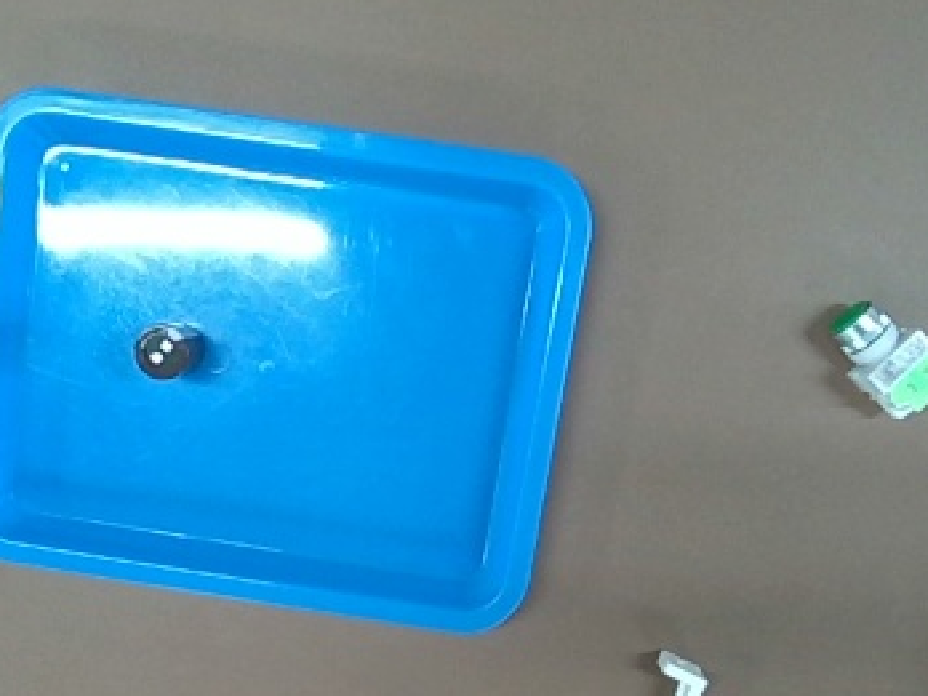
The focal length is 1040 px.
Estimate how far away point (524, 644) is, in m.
0.622
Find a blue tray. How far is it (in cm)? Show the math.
Position in the image: (374, 289)
Edge pixels: (229, 593), (296, 126)
Size in the image = √((296 - 229)² + (593 - 126)²) = 472 px
True size ≈ 26.0 cm
Depth = focal length · true size / size in the image = 1040 · 26.0 / 472 = 57.3 cm
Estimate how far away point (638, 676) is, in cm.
62.2
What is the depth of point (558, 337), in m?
0.563
